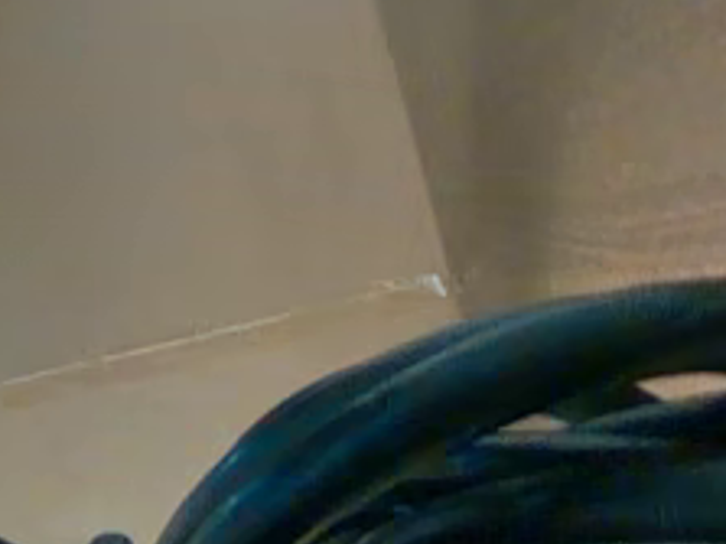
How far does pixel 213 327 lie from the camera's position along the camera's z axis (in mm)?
977

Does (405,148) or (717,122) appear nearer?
(717,122)

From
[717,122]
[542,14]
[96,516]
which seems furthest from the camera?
[96,516]

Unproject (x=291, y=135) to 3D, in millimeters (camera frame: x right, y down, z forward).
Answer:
(-70, -130, 1004)

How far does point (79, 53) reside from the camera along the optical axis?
38.08 inches

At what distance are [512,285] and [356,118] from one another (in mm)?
249

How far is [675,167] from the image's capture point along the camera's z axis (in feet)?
1.903

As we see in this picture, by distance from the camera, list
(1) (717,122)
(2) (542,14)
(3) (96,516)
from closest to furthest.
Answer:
(1) (717,122)
(2) (542,14)
(3) (96,516)

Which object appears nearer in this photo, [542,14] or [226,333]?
[542,14]

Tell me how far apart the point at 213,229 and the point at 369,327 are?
172 millimetres

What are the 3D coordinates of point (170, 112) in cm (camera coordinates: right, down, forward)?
(-18.2, -15.1, 98.2)

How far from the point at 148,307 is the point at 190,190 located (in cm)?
11.7

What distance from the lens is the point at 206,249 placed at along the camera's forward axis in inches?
38.61

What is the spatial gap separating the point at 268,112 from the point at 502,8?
0.324 meters

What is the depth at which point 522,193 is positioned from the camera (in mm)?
792

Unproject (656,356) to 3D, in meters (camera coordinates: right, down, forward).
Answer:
(0.022, 0.006, 0.088)

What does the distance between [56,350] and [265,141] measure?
276 millimetres

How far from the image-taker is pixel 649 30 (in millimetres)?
564

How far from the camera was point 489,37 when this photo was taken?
776 mm

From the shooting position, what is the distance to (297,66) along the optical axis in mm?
1010

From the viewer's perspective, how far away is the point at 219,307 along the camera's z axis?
980mm

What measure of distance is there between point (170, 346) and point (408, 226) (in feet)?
0.822
